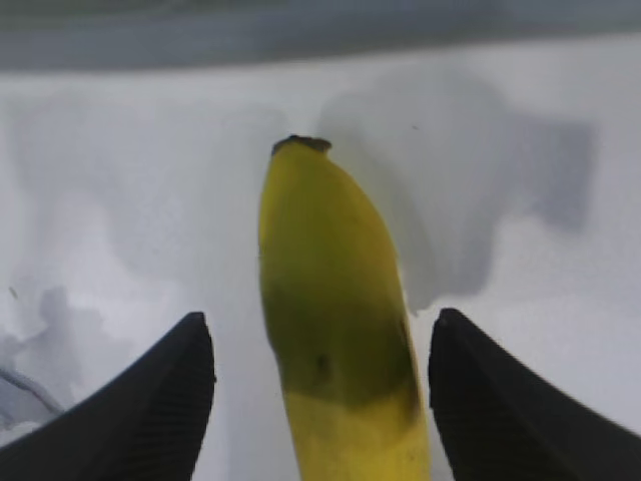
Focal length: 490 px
How far is the banana located at <336, 341> laterally from where the fingertips are? Tell me briefly.
=> Maybe 0.4cm to the right.
